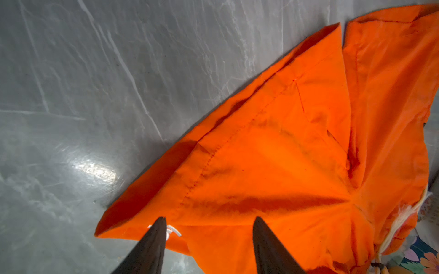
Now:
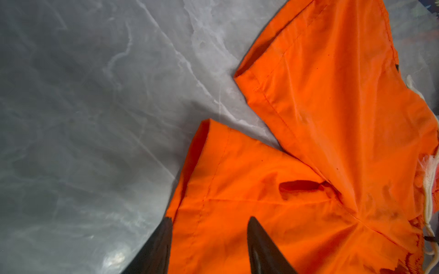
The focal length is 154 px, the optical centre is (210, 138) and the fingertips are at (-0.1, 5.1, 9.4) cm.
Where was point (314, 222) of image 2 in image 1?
[331, 172]
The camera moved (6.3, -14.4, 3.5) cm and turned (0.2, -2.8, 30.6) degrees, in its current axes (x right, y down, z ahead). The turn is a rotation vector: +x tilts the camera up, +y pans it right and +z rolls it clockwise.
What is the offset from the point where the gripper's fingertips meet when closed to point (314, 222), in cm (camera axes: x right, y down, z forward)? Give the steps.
In image 1: (331, 172)
Lens distortion: small
Without the rotation = (331, 172) rotated by (-0.2, 2.8, -30.6) degrees = (344, 103)
Shift in y = 103 - 222 = -119 px
Pixels from centre = 103 - 138 = -35 px
Depth = (focal length * move down - pixels from centre * move ahead) / shift = (154 * (-14.4) - (-35) * 3.5) / (-119) = (-2217.6 - (-122.5)) / (-119) = -2095.1 / (-119) = 17.6 cm
Right of the camera ~ 12.0 cm
Down from the camera ~ 9.0 cm
Offset = (right, down, depth) - fingertips = (12.0, 9.0, 17.6) - (-0.1, 5.1, 9.4) = (12.1, 3.9, 8.2) cm
Between the fingers? no
